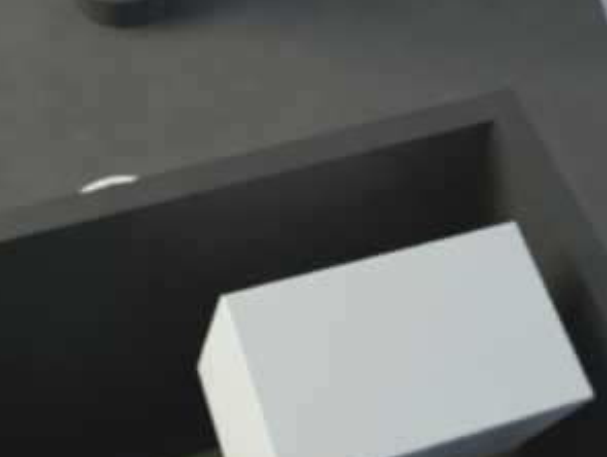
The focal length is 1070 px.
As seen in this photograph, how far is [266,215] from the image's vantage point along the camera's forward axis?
0.447 metres

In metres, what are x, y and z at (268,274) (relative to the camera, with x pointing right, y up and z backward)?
(-0.016, -0.021, -0.486)

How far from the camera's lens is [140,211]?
0.418 m

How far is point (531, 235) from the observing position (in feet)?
1.429

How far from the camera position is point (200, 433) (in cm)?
59.6

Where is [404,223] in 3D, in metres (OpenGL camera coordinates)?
(0.045, 0.003, -0.486)

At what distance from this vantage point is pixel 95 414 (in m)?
0.545

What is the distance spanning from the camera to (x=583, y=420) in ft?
1.428

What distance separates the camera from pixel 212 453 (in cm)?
55.3

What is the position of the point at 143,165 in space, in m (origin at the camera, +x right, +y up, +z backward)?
(-0.106, 0.042, -0.703)

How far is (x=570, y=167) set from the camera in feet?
2.313

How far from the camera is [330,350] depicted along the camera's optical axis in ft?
1.179
